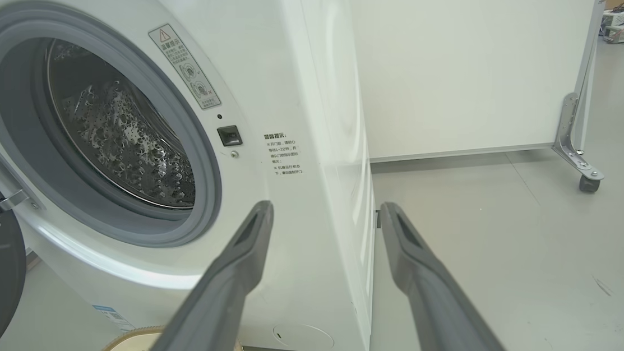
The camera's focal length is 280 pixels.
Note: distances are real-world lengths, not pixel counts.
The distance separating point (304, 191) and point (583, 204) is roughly 791 millimetres.
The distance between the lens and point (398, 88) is 782 millimetres.
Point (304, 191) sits 278 millimetres from the camera.
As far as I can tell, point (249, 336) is 486 millimetres from the camera.
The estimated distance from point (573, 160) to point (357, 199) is 706 millimetres.
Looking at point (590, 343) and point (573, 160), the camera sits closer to point (590, 343).
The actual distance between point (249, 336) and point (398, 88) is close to 707 millimetres.
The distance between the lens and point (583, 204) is 663 millimetres.
